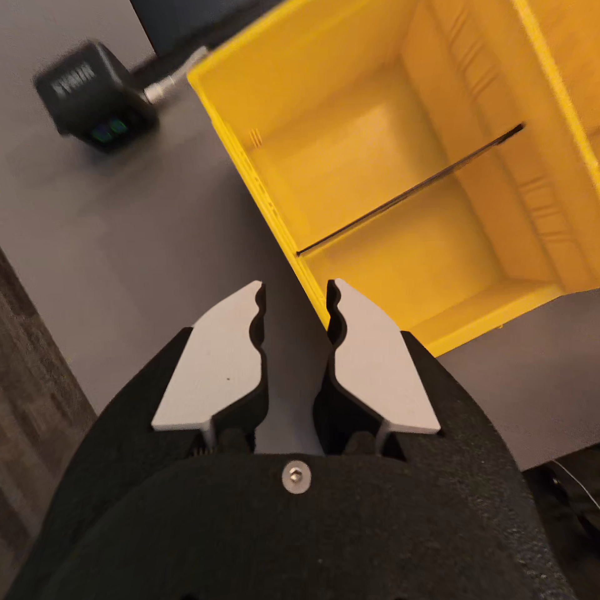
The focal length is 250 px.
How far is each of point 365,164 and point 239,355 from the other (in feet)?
0.882

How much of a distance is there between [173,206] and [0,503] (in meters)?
1.877

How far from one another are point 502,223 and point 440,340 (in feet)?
0.435

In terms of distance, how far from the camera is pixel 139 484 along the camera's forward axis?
51 mm

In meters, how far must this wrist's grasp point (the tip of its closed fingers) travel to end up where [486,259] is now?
0.250

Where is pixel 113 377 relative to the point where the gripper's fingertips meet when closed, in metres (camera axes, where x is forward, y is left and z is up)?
(0.167, 0.229, -0.104)

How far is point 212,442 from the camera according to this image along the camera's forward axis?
0.064 m

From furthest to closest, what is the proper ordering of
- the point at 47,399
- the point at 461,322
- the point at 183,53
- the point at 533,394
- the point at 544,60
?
the point at 47,399
the point at 533,394
the point at 183,53
the point at 461,322
the point at 544,60

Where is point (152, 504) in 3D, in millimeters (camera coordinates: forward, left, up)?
(45, 26, -37)

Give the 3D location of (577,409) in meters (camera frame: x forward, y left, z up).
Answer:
(0.290, -0.319, -0.126)

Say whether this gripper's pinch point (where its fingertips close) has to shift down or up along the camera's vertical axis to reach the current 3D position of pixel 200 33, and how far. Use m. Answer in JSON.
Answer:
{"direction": "up", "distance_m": 0.272}

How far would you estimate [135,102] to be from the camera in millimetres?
239

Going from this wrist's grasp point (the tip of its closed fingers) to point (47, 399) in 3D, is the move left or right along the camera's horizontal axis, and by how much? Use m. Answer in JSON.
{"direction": "left", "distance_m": 1.116}

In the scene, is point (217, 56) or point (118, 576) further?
point (217, 56)

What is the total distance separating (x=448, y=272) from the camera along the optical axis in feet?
0.925

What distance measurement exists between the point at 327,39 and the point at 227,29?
0.139 meters

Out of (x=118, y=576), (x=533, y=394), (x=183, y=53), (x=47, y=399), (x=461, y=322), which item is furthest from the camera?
(x=47, y=399)

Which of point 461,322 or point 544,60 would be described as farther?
point 461,322

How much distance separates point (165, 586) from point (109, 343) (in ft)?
1.126

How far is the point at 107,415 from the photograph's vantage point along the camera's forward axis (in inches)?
2.50

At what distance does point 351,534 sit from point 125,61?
0.423 metres

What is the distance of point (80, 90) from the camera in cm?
21.9

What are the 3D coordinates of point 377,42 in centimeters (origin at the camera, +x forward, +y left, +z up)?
(22.9, -7.1, 23.4)

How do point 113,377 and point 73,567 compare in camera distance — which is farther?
point 113,377

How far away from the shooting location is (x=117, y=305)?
30.0cm

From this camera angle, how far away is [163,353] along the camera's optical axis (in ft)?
0.267

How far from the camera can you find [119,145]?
0.901 ft
